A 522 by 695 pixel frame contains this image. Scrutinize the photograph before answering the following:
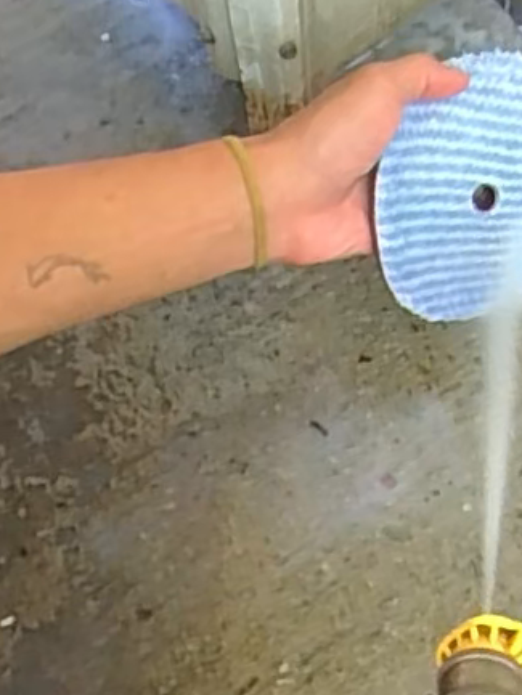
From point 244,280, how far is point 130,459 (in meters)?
0.13

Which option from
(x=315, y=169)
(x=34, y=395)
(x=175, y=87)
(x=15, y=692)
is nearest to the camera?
(x=315, y=169)

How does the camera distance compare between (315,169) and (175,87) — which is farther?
(175,87)

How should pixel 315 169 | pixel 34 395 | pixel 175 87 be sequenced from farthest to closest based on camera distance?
1. pixel 175 87
2. pixel 34 395
3. pixel 315 169

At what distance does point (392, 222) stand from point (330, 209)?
0.144ft

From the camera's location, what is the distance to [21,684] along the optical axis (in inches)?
20.51

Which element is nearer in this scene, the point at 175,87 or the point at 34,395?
the point at 34,395

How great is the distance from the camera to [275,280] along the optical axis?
594 millimetres

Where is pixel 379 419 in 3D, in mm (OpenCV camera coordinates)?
(72, 43, 556)

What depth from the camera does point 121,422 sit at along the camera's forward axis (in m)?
0.56

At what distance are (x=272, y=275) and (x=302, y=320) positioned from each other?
3.8 cm

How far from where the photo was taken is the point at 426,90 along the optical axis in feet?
1.41

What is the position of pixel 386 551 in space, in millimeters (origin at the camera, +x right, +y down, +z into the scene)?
(72, 115, 526)

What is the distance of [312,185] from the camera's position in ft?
1.33

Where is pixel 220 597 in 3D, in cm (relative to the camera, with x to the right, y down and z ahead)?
(-2.1, 13.8, 52.6)

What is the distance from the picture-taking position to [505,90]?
44.6cm

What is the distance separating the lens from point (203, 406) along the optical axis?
56.6 centimetres

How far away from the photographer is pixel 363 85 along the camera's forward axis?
15.86 inches

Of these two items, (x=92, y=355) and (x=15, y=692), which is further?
(x=92, y=355)

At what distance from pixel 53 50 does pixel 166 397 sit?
0.28 metres

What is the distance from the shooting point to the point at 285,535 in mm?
535

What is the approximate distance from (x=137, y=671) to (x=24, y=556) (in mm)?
91

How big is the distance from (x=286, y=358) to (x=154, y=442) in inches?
3.63
